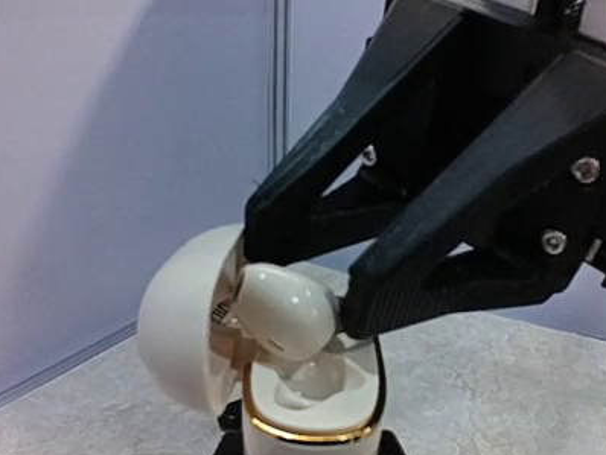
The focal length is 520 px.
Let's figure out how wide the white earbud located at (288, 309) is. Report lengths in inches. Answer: 0.7 in
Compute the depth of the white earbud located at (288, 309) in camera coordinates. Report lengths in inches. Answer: 3.3 in
